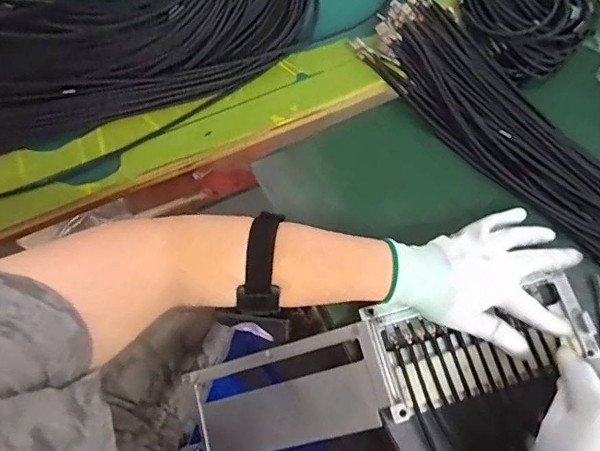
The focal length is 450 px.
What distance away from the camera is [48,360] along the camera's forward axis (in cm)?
23.2

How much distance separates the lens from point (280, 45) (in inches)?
18.57

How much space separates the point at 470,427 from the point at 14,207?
1.515 feet

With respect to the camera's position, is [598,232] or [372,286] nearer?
[372,286]

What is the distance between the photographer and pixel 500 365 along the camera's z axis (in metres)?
0.402

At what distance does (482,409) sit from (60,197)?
433 millimetres

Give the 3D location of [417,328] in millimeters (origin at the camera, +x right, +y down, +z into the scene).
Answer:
(106, 94, 405)

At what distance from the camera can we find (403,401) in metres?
0.387

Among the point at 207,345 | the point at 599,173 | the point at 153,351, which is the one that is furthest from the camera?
the point at 207,345

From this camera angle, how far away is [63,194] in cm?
42.8

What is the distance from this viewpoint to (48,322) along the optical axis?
23.4 centimetres

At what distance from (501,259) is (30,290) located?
1.196 ft

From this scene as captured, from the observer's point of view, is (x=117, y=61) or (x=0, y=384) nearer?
(x=0, y=384)

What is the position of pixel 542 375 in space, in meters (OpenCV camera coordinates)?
(0.214, 0.132, 0.393)

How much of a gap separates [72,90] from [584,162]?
526mm

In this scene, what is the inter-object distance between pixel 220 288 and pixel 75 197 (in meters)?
0.178

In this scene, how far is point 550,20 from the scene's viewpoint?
0.457 meters

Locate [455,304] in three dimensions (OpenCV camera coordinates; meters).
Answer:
(0.131, 0.067, 0.376)

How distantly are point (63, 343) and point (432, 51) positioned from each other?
429 mm

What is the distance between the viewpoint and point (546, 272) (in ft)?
1.387

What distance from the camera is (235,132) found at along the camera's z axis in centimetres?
45.3

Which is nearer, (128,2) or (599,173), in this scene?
(128,2)

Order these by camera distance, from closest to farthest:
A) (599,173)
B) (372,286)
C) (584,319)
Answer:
(372,286)
(584,319)
(599,173)
